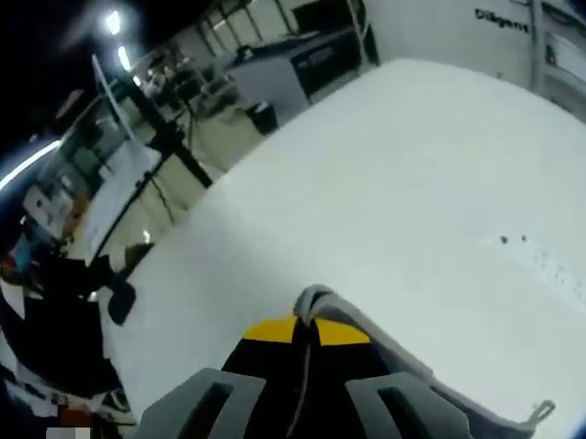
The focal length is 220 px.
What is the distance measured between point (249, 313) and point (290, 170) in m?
0.238

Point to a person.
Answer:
[50, 271]

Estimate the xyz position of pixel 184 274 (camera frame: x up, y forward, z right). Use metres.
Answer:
(-0.090, 0.323, -0.178)

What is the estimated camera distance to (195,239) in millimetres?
363

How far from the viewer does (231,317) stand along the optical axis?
24.9 centimetres

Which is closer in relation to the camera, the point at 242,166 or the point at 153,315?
the point at 153,315

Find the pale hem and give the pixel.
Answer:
[443, 386]

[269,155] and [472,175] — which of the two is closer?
[472,175]

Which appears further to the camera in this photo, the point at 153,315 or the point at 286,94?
the point at 286,94

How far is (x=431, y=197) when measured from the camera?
24.1 cm

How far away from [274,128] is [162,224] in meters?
1.432

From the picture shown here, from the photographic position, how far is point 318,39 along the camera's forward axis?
150.4cm

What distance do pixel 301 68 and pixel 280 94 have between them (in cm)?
36.7

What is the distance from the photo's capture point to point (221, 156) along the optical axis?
7.111ft

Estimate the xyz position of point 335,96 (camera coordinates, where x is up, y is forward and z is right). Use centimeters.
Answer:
(31.9, 50.2, 10.7)

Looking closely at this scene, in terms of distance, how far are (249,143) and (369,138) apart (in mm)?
1919

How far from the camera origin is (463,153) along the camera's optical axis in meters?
0.257

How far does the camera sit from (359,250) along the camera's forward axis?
9.50 inches

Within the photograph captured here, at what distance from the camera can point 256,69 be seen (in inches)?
68.40
